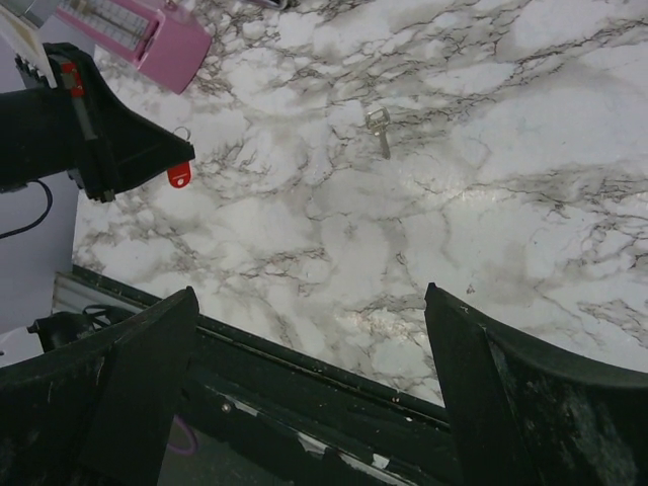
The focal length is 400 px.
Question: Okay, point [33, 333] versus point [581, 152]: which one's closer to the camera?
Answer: Should be point [581, 152].

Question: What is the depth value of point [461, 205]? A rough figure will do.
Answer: Looks like 348 millimetres.

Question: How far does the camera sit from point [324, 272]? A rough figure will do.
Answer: Point [324, 272] sits about 423 millimetres away.

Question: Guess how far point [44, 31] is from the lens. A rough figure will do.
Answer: Roughly 660 millimetres.

